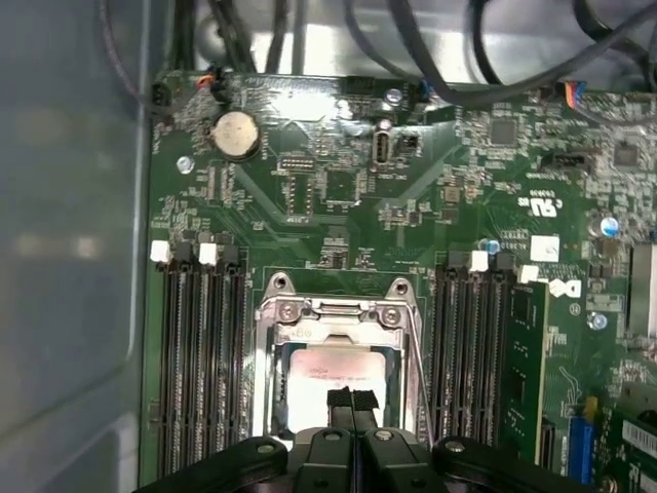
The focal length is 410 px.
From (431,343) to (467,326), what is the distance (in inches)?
0.72

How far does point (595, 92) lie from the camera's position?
0.189 m

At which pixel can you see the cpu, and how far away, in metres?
(313, 372), 0.183 metres

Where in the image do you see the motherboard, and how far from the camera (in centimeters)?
[339,184], 18.9 centimeters

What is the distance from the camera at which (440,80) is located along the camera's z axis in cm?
16.2

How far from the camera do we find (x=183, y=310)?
187mm

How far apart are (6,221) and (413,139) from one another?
152 millimetres

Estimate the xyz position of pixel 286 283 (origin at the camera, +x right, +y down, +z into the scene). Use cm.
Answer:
(-1.9, 1.5, 18.9)

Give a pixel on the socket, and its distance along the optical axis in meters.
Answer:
[335,308], 0.184 meters

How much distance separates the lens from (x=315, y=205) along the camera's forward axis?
0.621 ft

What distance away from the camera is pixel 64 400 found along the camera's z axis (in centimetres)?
13.7

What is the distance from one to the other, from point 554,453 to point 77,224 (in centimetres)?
22.7

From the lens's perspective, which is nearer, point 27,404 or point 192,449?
point 27,404

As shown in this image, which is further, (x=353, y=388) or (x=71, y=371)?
(x=353, y=388)

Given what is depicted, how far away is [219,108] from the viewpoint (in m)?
0.188

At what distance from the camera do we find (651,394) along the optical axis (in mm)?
154

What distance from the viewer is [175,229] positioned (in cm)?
18.9

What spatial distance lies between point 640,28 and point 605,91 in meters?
0.029

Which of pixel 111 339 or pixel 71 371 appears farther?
pixel 111 339

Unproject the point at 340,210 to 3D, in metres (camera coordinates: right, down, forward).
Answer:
(0.006, -0.019, 0.190)
